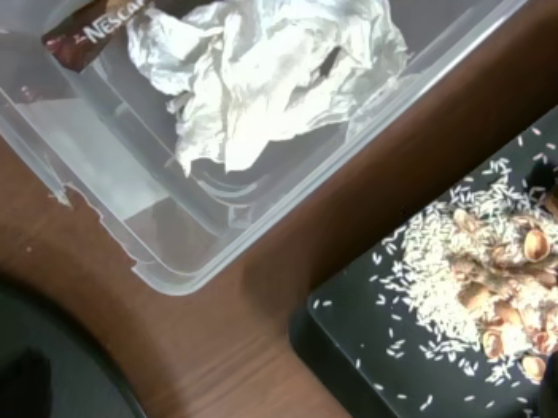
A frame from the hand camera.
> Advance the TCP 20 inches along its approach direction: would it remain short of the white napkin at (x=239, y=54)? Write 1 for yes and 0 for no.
0
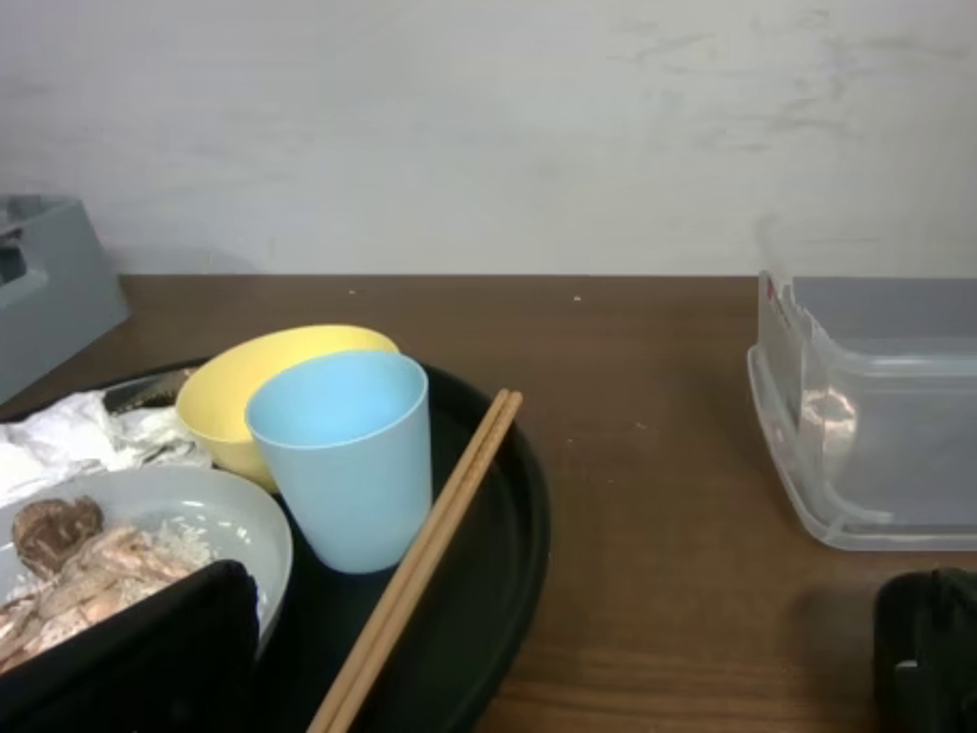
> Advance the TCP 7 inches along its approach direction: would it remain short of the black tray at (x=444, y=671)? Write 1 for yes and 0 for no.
0
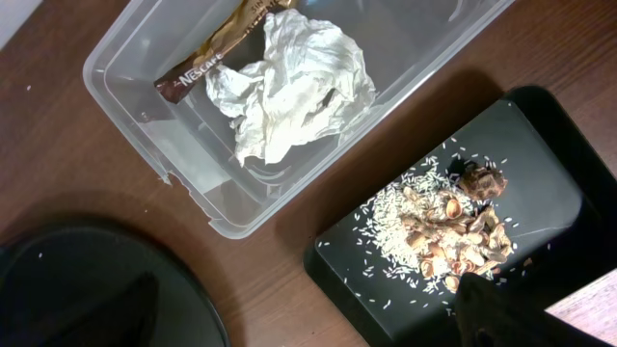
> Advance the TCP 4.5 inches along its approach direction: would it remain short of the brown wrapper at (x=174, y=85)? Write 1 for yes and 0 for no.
1
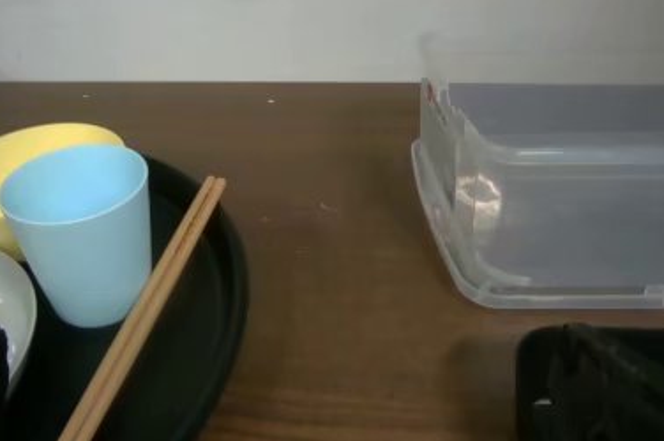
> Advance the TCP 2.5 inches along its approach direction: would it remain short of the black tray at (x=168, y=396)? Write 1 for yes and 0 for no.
1
